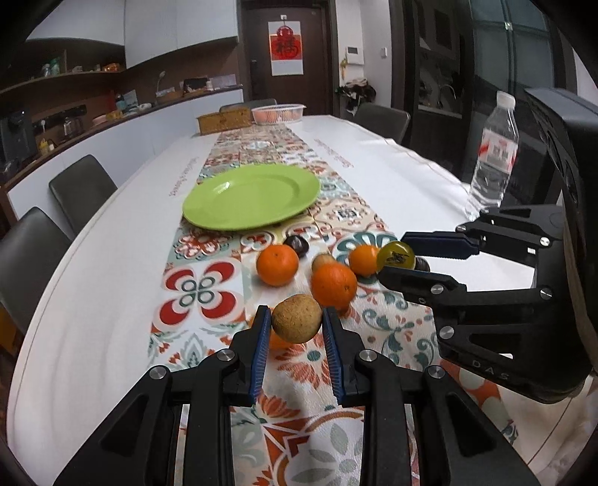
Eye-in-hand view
> Could you tell me how far apart the spot at (x=162, y=354) and the spot at (x=424, y=365) really are (cm)? Tell me briefly.
roughly 22.5 cm
> From where this photo was taken, how far away is the spot at (x=397, y=294) (cm)? Tell me briefly.
Looks like 20.6 cm.
> distance from camera to the spot at (x=162, y=354) (cm)? Tell me briefly.
Close to 16.7 cm.
